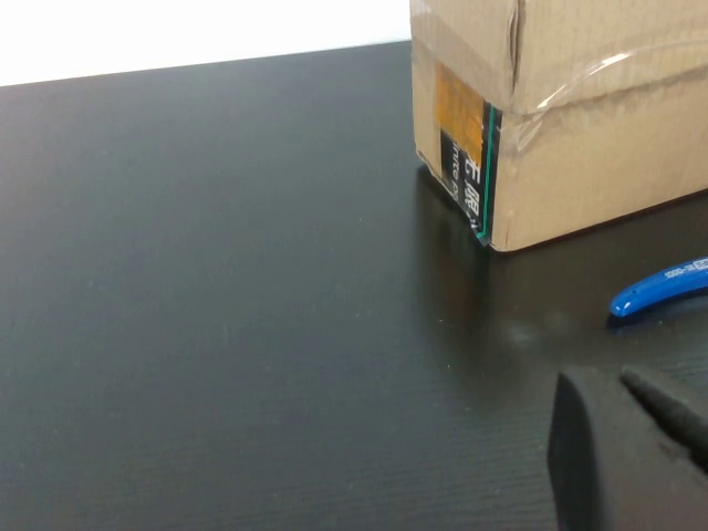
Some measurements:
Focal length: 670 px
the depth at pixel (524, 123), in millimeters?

292 mm or so.

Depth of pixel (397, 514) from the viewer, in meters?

Maybe 0.237 m.

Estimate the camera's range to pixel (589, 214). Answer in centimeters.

Approximately 34.0 cm.

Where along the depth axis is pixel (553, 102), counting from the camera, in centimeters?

It's about 28.7 cm away.

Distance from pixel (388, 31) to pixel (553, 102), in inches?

Just about 11.8 in.

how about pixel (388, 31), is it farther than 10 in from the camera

Yes.

